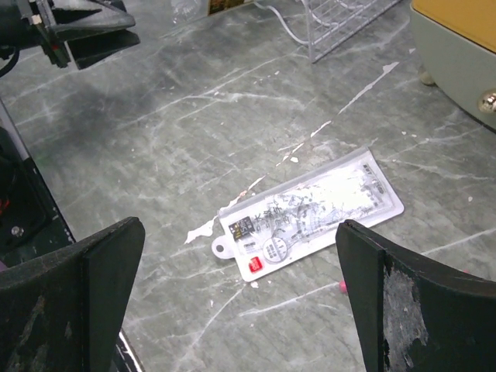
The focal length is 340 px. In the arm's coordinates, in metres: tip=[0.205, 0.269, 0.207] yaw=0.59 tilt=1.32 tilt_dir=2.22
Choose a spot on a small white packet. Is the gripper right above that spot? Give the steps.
Small white packet: at (279, 226)
Where the gripper would land: (289, 289)
Offset right in the image ≈ -0.008 m
Offset up in the image ≈ 0.062 m
Image right, in the arm's axes = (cos(yaw), sin(yaw)) = (cos(0.59), sin(0.59)) = (0.831, 0.556)
Image up, in the arm's axes = (-sin(yaw), cos(yaw)) = (-0.556, 0.831)
Move = offset right × image right + offset up × image up = -0.008 × (0.831, 0.556) + 0.062 × (-0.556, 0.831) = (-0.041, 0.047) m
New position = tip + move = (0.205, 0.269) + (-0.041, 0.047) = (0.164, 0.316) m
Distance to move = √((-0.041)² + 0.047²) = 0.062 m
Lined up (within 0.02 m)? 0.062 ≥ 0.02, so no
